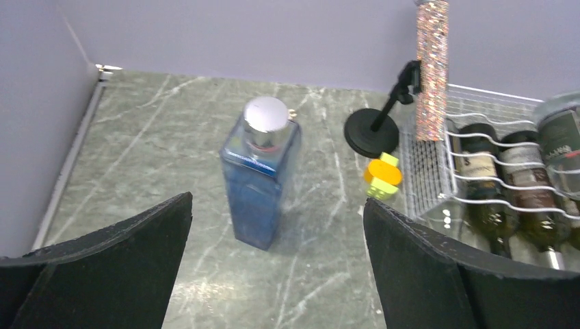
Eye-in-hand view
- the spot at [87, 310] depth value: 7.1 cm
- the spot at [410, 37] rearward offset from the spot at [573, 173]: 11.7 cm
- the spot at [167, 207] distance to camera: 12.0 cm
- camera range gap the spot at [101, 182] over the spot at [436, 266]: 41.9 cm
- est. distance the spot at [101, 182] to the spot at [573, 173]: 74.0 cm
